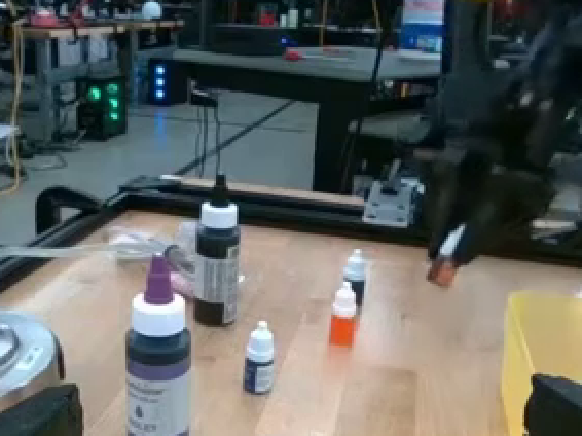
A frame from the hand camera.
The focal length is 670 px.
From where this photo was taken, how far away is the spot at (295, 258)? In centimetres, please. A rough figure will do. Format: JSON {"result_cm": 68}
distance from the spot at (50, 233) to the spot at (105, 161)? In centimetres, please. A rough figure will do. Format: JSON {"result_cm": 310}
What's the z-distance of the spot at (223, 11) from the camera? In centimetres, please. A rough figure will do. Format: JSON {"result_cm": 126}
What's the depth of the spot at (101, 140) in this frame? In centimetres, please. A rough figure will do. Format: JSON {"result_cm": 420}
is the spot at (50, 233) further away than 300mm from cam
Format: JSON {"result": true}
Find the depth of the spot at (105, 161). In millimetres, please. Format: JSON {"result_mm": 3625}
